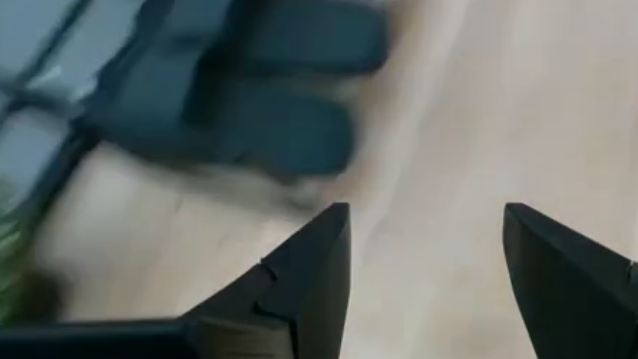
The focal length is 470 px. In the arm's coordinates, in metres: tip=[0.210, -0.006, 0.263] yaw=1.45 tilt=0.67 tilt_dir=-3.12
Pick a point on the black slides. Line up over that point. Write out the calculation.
Black slides: pixel (253, 91)
Going straight down, the gripper lands at: (438, 266)
Gap right in the image ≈ -0.142 m
Gap up in the image ≈ 0.134 m
Image right, in the arm's axes = (cos(yaw), sin(yaw)) = (cos(1.45), sin(1.45)) = (0.121, 0.993)
Image up, in the arm's axes = (-sin(yaw), cos(yaw)) = (-0.993, 0.121)
Move = gap right * image right + gap up * image up = -0.142 * (0.121, 0.993) + 0.134 * (-0.993, 0.121) = (-0.150, -0.125) m
New position = tip + move = (0.210, -0.006) + (-0.150, -0.125) = (0.060, -0.131) m
Distance to move = sqrt((-0.150)^2 + (-0.125)^2) = 0.195 m
Lined up before the move (within 0.02 m)? 0.195 >= 0.02, so no
